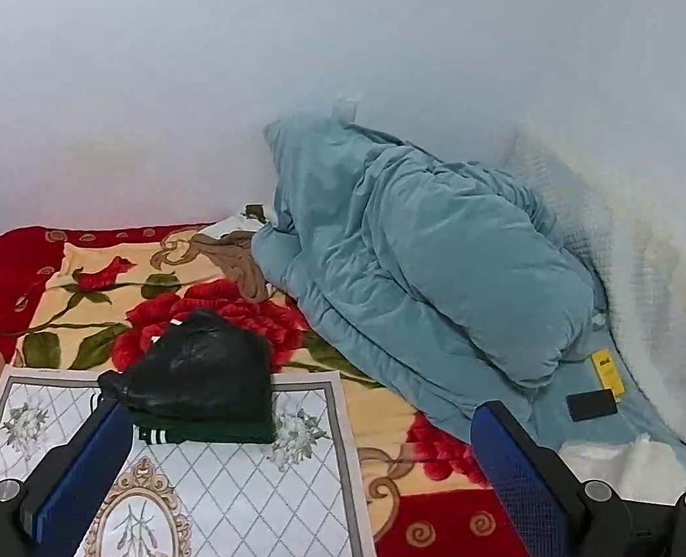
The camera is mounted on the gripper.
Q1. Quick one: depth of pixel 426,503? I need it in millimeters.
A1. Roughly 736 mm.

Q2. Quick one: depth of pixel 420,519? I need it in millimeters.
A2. Roughly 705 mm.

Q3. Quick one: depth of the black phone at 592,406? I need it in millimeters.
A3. Roughly 881 mm.

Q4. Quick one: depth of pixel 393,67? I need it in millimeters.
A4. Roughly 1234 mm.

